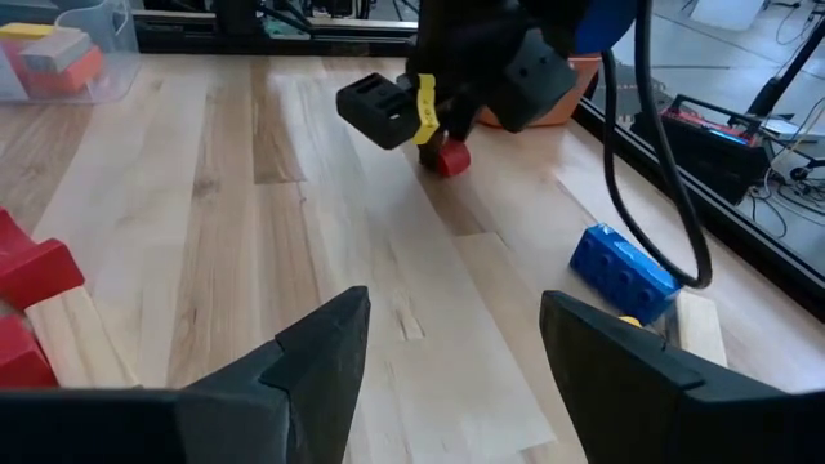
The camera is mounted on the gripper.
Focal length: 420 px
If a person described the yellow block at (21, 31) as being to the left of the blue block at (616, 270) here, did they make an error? no
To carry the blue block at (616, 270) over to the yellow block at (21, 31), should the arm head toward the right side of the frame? no
